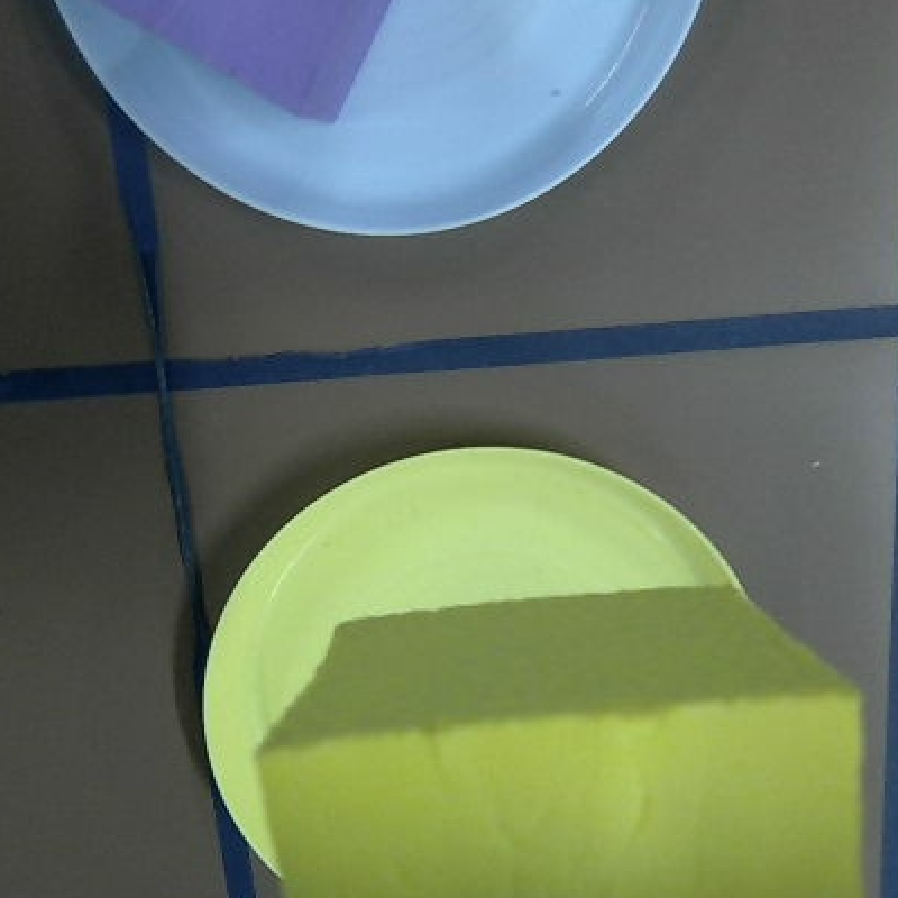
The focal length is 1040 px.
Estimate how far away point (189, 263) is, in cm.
32.6
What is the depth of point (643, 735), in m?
0.104
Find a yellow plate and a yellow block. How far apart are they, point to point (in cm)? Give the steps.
Yellow plate: pixel (456, 526), depth ~ 34.8 cm
Yellow block: pixel (560, 813), depth ~ 10.5 cm
Offset in the image plane ~ 2.8 cm
Depth offset = 34.8 - 10.5 = 24.3 cm
Distance = sqrt(offset in the image plane**2 + depth offset**2) = sqrt(2.8**2 + 24.3**2) = 24.5 cm
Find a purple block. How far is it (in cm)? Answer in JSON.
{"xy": [286, 23], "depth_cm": 30.3}
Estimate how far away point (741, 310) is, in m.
0.336
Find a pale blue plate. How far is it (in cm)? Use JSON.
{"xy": [510, 66], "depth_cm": 30.9}
